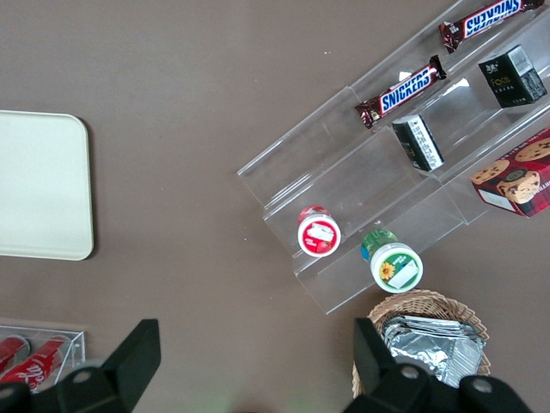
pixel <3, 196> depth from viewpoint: 606 mm
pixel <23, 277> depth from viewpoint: 641 mm
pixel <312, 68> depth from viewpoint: 547 mm
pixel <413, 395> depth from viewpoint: 85 mm
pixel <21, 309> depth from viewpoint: 655 mm
